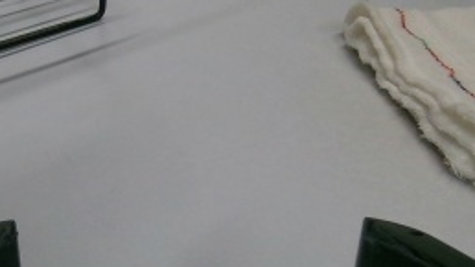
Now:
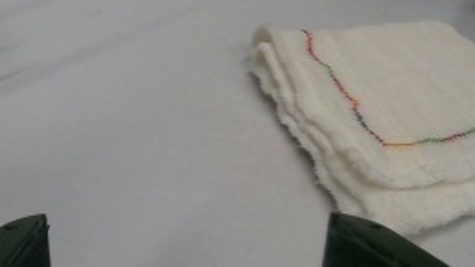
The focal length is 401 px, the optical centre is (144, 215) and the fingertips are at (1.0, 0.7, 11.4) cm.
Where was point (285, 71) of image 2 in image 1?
[385, 41]
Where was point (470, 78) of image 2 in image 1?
out of view
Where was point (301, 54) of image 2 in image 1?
[396, 28]
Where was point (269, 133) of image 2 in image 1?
[369, 96]
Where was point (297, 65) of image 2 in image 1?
[395, 36]
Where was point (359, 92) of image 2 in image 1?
[454, 62]
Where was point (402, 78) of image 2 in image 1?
out of view
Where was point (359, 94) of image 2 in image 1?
[455, 64]
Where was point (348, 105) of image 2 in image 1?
[445, 73]
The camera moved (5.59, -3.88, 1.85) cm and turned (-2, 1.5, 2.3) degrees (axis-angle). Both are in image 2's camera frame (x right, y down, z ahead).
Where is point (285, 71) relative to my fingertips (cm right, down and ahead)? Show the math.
In image 1: (385, 41)
Lens distortion: small
Corrected for the turn = (385, 41) rotated by (2, -1.5, -2.3) degrees = (367, 17)
Shift in x = 367 - 285 = 82 px
Pixels from centre = 367 - 144 = 223 px
Depth = (focal length × move right - pixels from centre × move ahead) / shift = (401 × 5.59 - 223 × 1.85) / 82 = (2241.59 - 412.55) / 82 = 1829.04 / 82 = 22.3 cm
Right of the camera = (x - centre x) × depth / focal length = (285 - 144) × 22.3 / 401 = 7.8 cm
Down from the camera = (y - centre y) × depth / focal length = (71 - 215) × 22.3 / 401 = -8.0 cm
Offset = (right, down, depth) - fingertips = (7.8, -8.0, 22.3) - (1.0, 0.7, 11.4) = (6.8, -8.7, 10.9) cm
Would closing now pinch that exact spot? no
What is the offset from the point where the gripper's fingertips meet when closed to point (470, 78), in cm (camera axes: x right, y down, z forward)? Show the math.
In image 1: out of view, so can't triangulate
Estimated depth ≈ 23.0 cm
Right of the camera ≈ 18.9 cm
Down from the camera ≈ -8.0 cm
Offset = (right, down, depth) - fingertips = (18.9, -8.0, 23.0) - (1.0, 0.7, 11.4) = (17.9, -8.7, 11.6) cm
Would closing now pinch that exact spot? no
